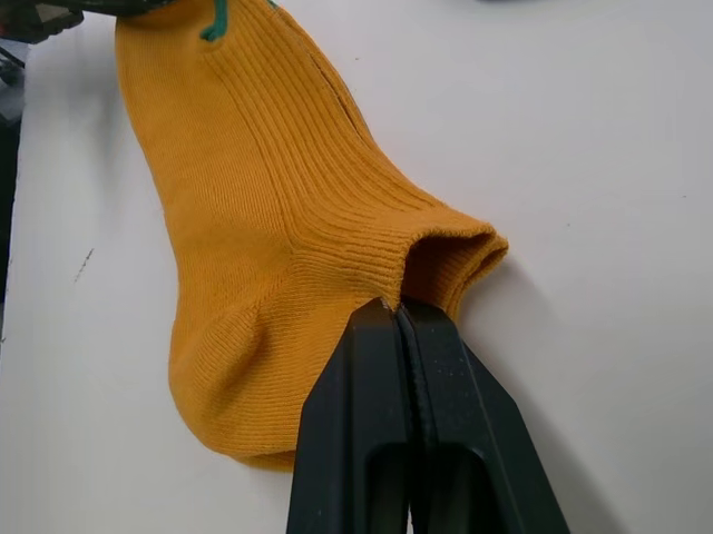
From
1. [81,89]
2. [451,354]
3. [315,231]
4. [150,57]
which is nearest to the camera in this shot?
[451,354]

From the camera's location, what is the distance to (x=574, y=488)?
3.71 inches

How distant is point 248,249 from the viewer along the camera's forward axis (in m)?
0.134

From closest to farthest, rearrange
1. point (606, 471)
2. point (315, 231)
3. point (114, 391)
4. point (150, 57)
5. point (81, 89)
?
1. point (606, 471)
2. point (315, 231)
3. point (114, 391)
4. point (150, 57)
5. point (81, 89)

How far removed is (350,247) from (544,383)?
5.6cm

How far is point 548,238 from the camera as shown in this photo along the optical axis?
0.384 feet

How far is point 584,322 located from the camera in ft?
0.349

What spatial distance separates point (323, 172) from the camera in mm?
133

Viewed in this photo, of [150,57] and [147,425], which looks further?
[150,57]

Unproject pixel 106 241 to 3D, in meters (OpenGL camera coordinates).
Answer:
(-0.107, 0.010, -0.186)

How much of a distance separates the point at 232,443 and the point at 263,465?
11 mm

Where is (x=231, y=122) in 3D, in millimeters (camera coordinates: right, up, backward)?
(-48, 54, -165)

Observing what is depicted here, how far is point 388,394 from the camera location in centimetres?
6.3

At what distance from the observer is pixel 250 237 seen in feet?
0.441

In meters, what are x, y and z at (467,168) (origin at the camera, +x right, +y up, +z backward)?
(0.034, 0.030, -0.135)

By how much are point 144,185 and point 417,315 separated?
16.1cm

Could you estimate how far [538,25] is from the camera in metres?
0.157

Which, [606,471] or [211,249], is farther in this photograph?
[211,249]

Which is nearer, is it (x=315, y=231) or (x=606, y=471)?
(x=606, y=471)

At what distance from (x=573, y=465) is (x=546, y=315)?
0.034 metres

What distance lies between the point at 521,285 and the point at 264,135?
0.099 metres

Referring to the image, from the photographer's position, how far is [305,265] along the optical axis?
0.118 meters
